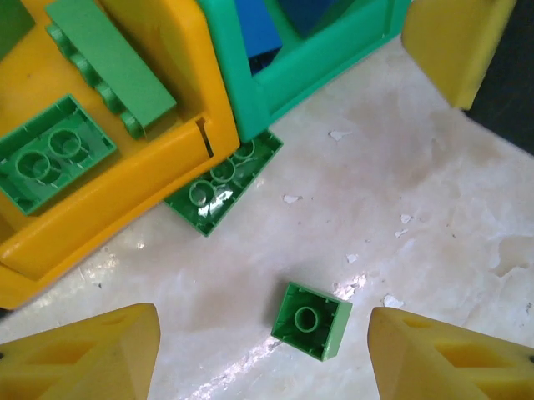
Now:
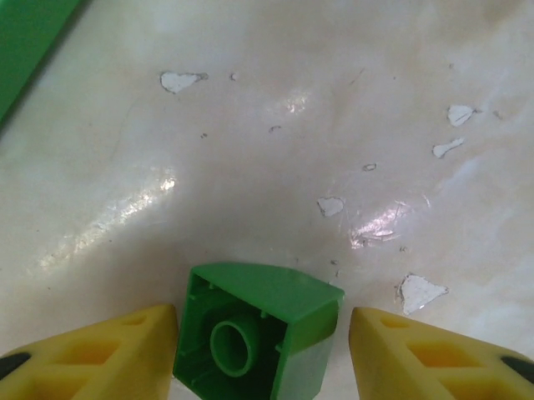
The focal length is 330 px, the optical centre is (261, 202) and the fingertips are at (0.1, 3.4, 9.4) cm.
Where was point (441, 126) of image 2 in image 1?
[398, 223]
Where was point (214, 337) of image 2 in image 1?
[297, 314]
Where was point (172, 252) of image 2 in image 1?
[281, 277]
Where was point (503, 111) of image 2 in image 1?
[423, 218]
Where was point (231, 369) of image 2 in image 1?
[304, 329]
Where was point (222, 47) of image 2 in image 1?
[308, 186]
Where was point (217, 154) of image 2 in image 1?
[304, 231]
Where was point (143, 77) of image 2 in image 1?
[276, 196]
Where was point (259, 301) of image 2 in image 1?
[325, 295]
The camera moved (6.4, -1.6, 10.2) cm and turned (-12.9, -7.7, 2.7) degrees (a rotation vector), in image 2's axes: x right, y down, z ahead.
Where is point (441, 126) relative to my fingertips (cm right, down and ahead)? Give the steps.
In image 1: (398, 223)
Lens distortion: small
Without the rotation = (398, 223) rotated by (12.9, 7.7, -2.7) degrees = (455, 139)
Parallax in x = 455 - 441 = 14 px
Pixels from centre = 455 - 261 = 194 px
Depth = (focal length * move right - pixels from centre * move ahead) / parallax = (330 * 6.4 - 194 * 10.2) / 14 = (2112 - 1978.8) / 14 = 133.2 / 14 = 9.5 cm
Right of the camera = (x - centre x) * depth / focal length = (441 - 261) * 9.5 / 330 = 5.2 cm
Down from the camera = (y - centre y) * depth / focal length = (126 - 202) * 9.5 / 330 = -2.2 cm
From the fingertips = (right, down, depth) - fingertips = (5.2, -2.2, 9.5) - (0.1, 3.4, 9.4) = (5.1, -5.6, 0.1) cm
Between the fingers? no
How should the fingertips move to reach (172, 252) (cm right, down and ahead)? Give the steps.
In image 1: (281, 277)
Lens distortion: small
Without the rotation = (281, 277) rotated by (12.9, 7.7, -2.7) degrees = (327, 200)
Parallax in x = 327 - 172 = 155 px
Pixels from centre = 327 - 261 = 66 px
Depth = (focal length * move right - pixels from centre * move ahead) / parallax = (330 * 6.4 - 66 * 10.2) / 155 = (2112 - 673.2) / 155 = 1438.8 / 155 = 9.3 cm
Right of the camera = (x - centre x) * depth / focal length = (172 - 261) * 9.3 / 330 = -2.5 cm
Down from the camera = (y - centre y) * depth / focal length = (252 - 202) * 9.3 / 330 = 1.4 cm
From the fingertips = (right, down, depth) - fingertips = (-2.5, 1.4, 9.3) - (0.1, 3.4, 9.4) = (-2.6, -2.0, -0.1) cm
Between the fingers? no
